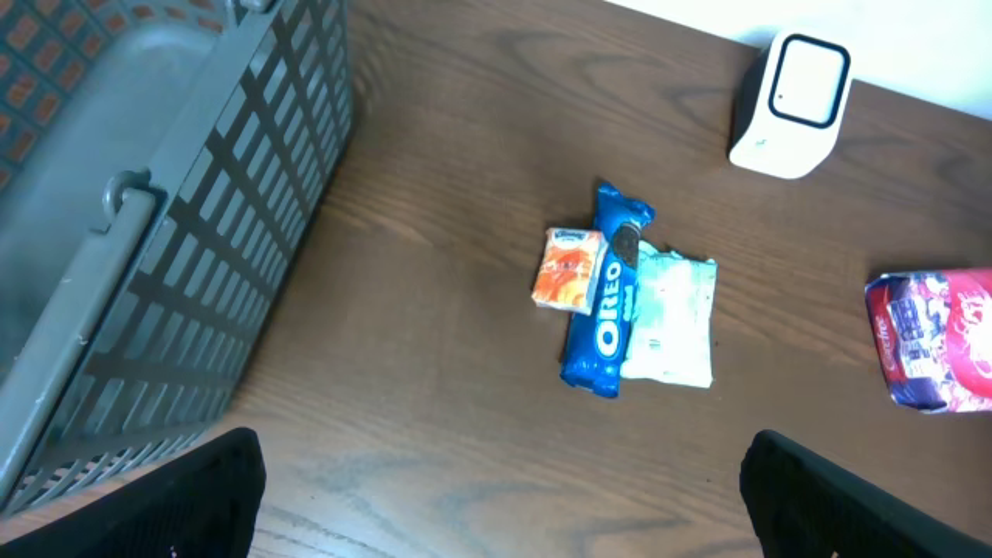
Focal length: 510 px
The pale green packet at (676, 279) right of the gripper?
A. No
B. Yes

B.

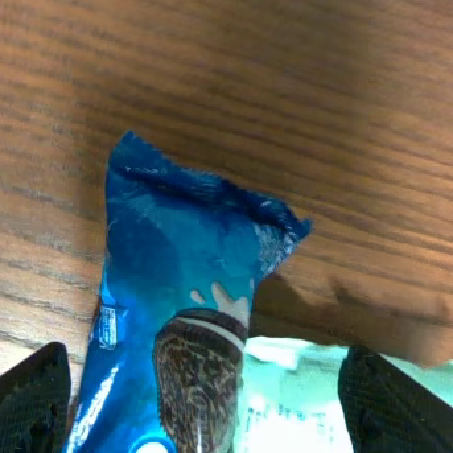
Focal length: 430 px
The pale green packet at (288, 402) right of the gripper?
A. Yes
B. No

A.

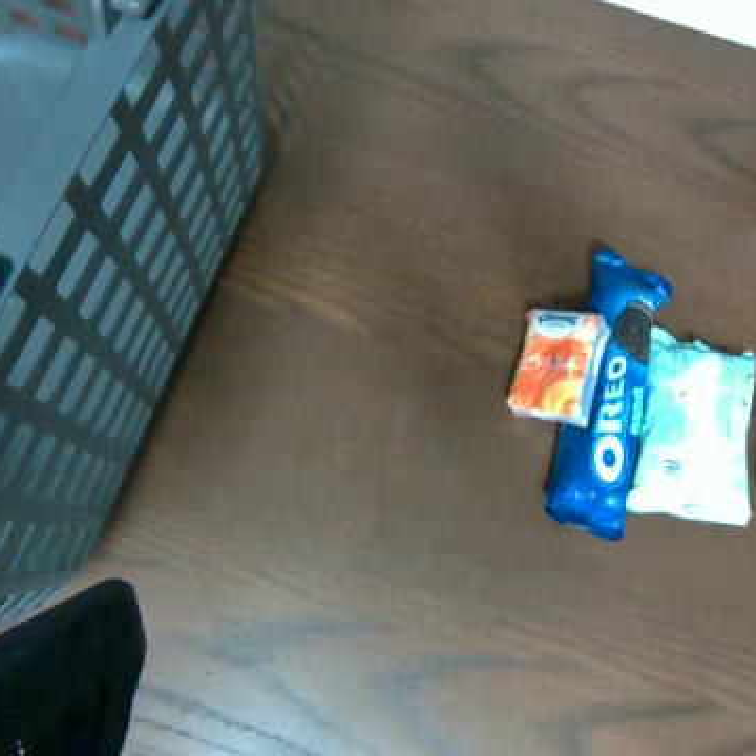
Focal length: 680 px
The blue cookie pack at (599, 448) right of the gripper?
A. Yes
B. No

A.

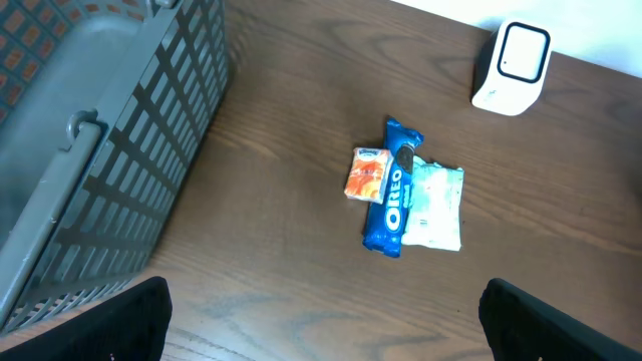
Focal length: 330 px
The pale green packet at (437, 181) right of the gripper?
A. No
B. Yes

B.

